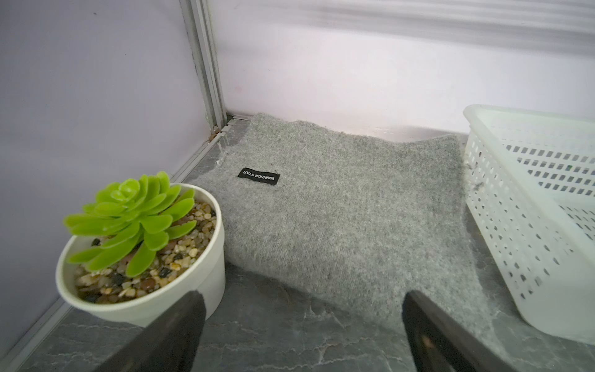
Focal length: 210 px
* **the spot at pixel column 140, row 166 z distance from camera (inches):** 11.7
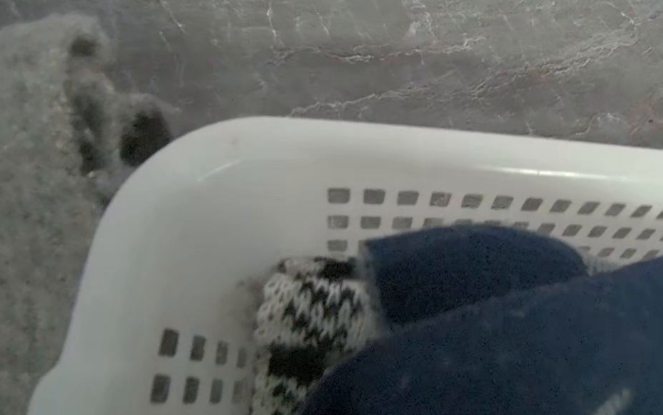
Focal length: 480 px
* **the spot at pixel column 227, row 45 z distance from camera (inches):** 10.8
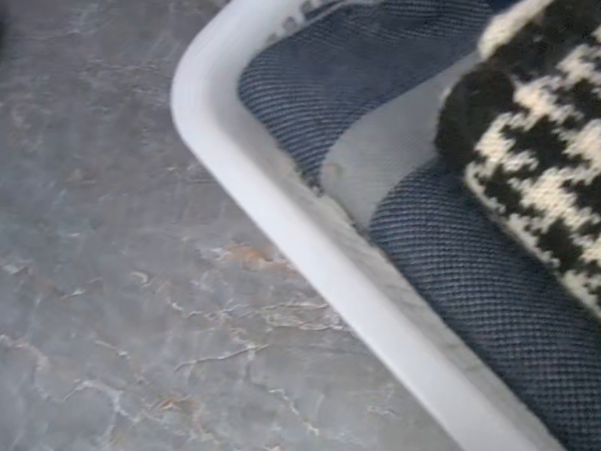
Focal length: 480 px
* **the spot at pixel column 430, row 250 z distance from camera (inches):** 6.2
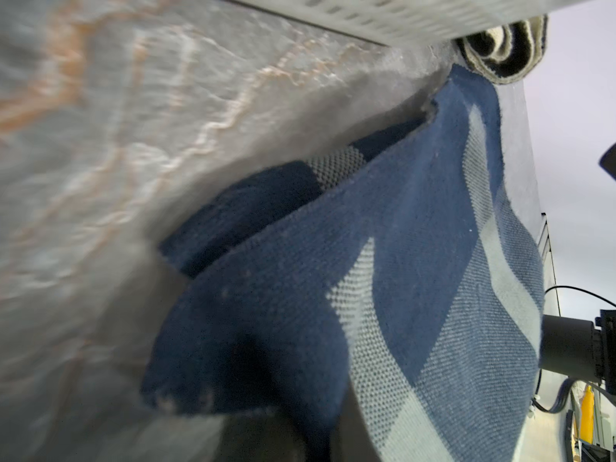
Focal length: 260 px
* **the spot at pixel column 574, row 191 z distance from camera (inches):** 18.3
